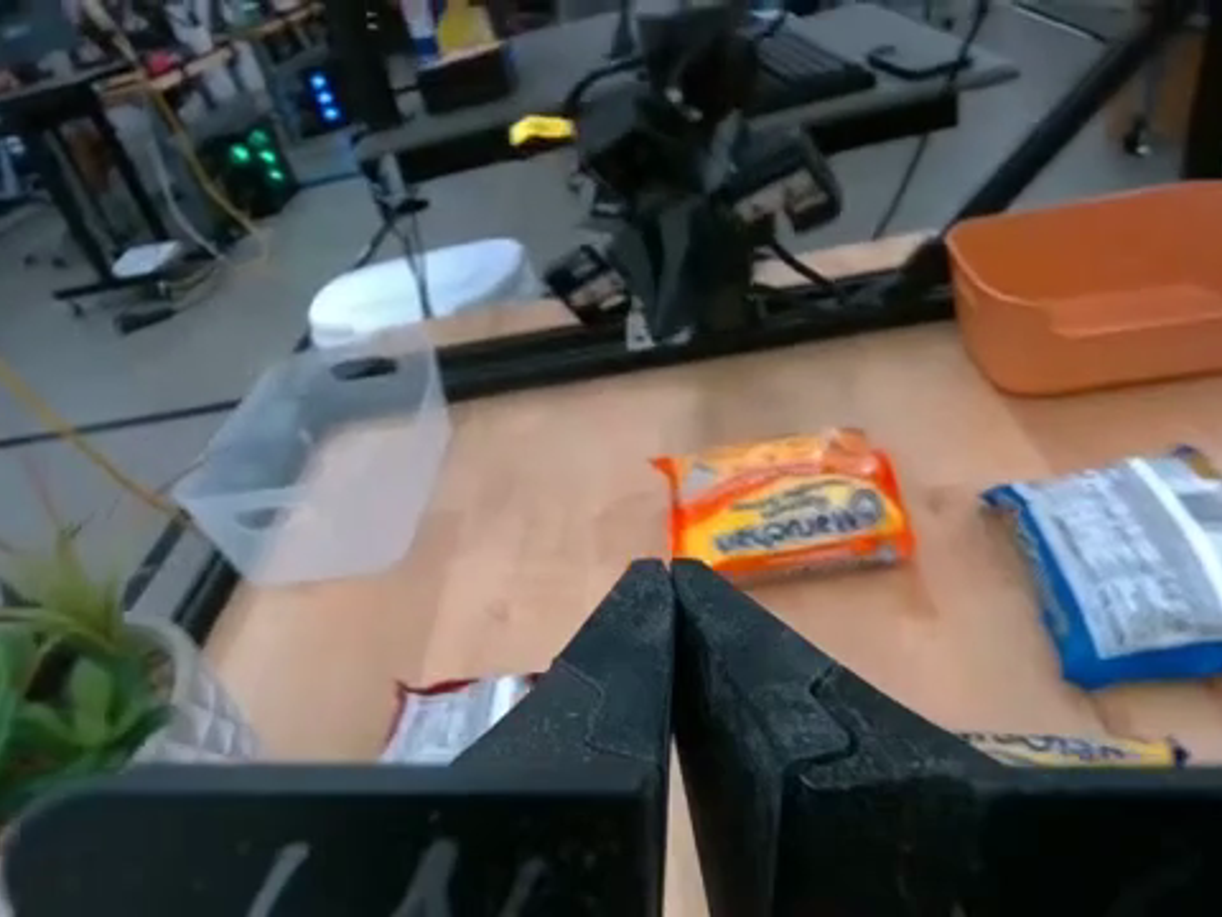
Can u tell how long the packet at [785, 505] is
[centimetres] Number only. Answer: 12.8
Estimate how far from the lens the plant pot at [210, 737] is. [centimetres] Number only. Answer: 32.0
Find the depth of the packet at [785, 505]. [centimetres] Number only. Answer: 46.2
